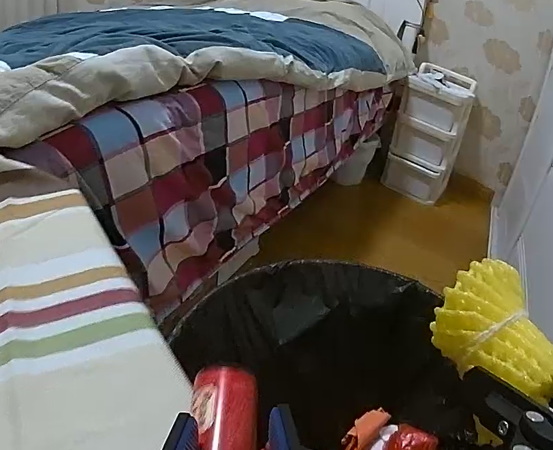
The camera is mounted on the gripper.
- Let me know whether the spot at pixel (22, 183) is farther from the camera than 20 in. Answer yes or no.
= no
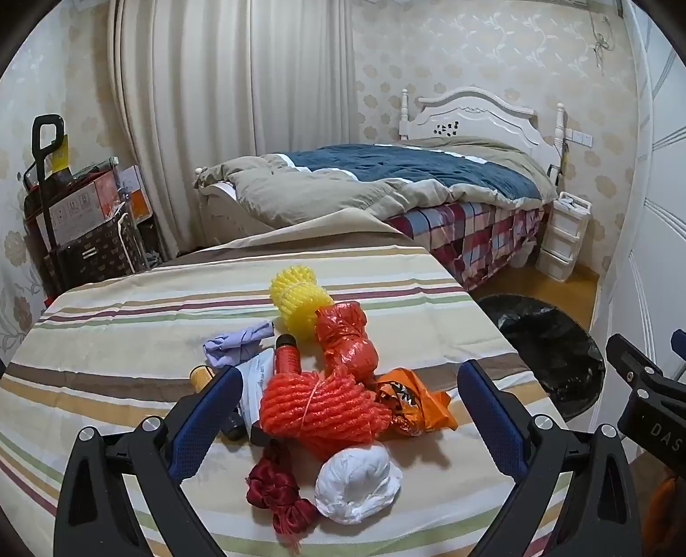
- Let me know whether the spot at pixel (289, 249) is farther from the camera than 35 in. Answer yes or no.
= no
